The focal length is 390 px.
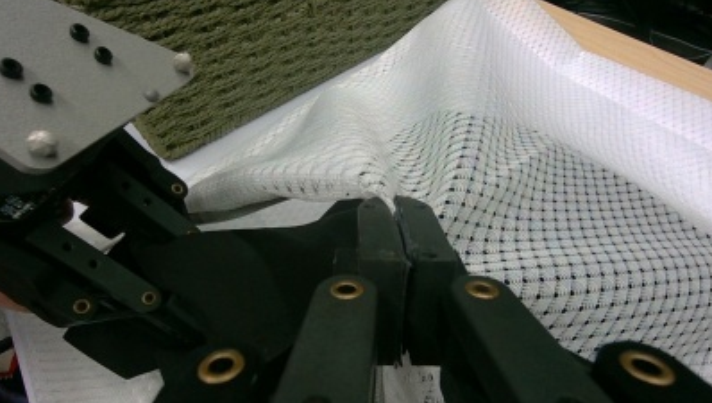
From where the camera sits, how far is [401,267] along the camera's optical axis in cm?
7.9

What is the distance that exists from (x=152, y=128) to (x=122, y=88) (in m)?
0.178

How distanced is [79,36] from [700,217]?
33.5 cm

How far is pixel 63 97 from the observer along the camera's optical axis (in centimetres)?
9.7

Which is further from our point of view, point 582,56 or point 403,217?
point 582,56

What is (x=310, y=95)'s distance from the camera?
0.339m

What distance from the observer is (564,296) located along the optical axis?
0.464 ft

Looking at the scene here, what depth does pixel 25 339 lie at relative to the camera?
21.1 cm

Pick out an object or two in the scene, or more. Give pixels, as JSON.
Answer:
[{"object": "mesh bag", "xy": [550, 171]}]

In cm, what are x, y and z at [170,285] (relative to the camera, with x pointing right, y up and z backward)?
(-7.5, -3.4, -15.7)

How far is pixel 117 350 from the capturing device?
16.3 centimetres

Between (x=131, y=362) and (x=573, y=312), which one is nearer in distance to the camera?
(x=573, y=312)

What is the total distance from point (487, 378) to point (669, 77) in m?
0.417

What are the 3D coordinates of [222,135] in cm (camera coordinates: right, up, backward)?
(-10.5, 5.2, -30.8)

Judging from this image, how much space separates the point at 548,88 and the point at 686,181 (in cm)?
12.1

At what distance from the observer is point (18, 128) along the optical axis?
0.294 ft

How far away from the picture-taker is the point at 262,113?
322 mm

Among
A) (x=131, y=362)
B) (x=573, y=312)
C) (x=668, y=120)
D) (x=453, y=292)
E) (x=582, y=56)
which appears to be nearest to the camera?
(x=453, y=292)
